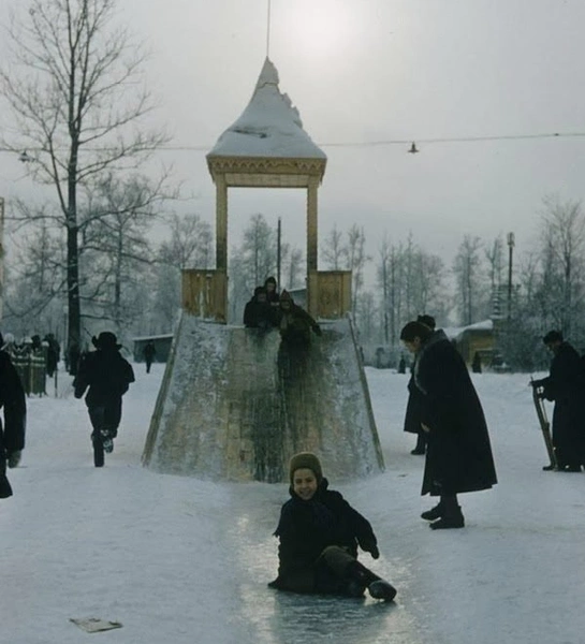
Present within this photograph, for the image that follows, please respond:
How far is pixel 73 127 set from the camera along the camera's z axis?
27062 mm

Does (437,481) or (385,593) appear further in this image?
(437,481)

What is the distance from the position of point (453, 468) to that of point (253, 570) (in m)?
1.87

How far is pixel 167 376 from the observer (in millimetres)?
13516

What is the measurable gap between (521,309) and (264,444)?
3518 centimetres

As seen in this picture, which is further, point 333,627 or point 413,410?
point 413,410

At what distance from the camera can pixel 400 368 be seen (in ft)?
150

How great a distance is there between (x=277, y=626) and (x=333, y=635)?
38 centimetres

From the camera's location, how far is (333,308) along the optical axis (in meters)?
17.5

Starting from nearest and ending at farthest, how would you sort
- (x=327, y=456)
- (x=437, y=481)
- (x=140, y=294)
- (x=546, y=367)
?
1. (x=437, y=481)
2. (x=327, y=456)
3. (x=546, y=367)
4. (x=140, y=294)

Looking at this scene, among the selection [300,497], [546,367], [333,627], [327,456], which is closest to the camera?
[333,627]

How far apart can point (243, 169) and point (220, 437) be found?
7.36m

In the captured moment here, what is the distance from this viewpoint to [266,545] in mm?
7684

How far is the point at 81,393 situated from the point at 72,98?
703 inches

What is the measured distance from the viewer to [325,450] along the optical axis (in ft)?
38.4

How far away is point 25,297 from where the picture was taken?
72.7 meters

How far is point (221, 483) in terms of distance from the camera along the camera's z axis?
10797mm

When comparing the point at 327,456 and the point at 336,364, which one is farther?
the point at 336,364

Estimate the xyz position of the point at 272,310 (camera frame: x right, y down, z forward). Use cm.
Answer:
(-36, -20, 1641)

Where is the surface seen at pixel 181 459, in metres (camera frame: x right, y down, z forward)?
(-1.36, 1.69, 11.36)

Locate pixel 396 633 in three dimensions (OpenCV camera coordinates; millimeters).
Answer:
(574, 1719, 5098)

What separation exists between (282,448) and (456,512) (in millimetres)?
4359

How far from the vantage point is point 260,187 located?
19156mm
